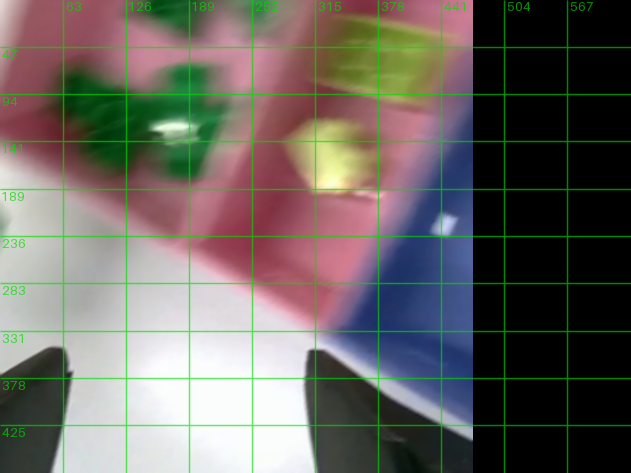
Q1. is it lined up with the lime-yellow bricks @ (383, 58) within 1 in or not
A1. no

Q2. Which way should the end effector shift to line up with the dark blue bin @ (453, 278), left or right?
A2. right

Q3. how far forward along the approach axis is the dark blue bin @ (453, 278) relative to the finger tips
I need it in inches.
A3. 3.8

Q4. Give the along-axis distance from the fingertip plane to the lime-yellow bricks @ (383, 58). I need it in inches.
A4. 6.6

